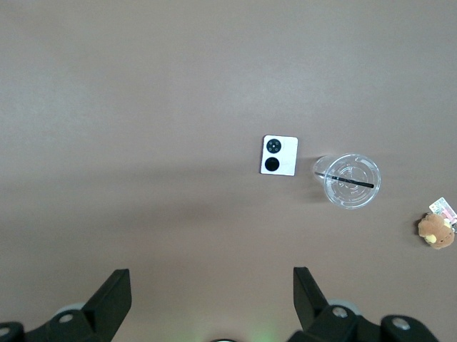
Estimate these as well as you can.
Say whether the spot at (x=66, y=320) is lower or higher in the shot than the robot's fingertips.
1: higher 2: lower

2

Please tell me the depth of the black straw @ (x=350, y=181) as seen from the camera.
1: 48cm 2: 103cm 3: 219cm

1

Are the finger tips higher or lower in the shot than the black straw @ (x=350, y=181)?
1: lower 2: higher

1

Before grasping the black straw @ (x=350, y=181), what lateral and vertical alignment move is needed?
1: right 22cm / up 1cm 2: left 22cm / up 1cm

1

